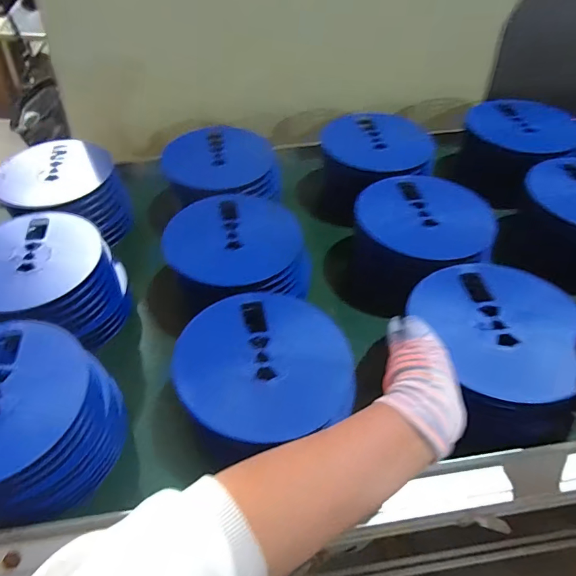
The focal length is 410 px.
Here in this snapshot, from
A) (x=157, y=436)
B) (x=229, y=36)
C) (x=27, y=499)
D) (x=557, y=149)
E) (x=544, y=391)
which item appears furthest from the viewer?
(x=229, y=36)

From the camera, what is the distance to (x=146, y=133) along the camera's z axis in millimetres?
859

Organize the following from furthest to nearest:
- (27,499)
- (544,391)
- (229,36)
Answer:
1. (229,36)
2. (544,391)
3. (27,499)

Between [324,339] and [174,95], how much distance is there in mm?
705

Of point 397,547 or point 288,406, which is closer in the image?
point 288,406

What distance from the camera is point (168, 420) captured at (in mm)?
455

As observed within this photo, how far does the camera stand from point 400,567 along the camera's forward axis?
1.095 metres

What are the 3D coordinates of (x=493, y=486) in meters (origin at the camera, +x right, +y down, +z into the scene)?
(0.205, 0.202, 0.426)

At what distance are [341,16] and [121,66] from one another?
1.776 feet

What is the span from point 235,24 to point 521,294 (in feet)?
2.694

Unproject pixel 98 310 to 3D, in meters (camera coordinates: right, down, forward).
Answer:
(-0.241, 0.029, 0.494)

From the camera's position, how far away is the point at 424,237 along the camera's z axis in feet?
1.840

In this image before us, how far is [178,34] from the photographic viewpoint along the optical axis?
85.7cm

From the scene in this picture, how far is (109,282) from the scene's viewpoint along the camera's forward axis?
0.505m

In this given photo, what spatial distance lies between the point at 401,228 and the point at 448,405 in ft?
0.931

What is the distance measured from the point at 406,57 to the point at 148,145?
69.2cm

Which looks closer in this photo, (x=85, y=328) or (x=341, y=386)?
(x=341, y=386)

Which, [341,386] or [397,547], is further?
[397,547]

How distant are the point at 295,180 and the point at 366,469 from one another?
588 millimetres

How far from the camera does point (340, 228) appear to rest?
728mm

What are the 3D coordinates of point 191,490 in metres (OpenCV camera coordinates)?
(-0.068, 0.142, 0.270)

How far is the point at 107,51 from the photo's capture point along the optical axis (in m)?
0.751

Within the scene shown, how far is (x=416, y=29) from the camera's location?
1.095 metres
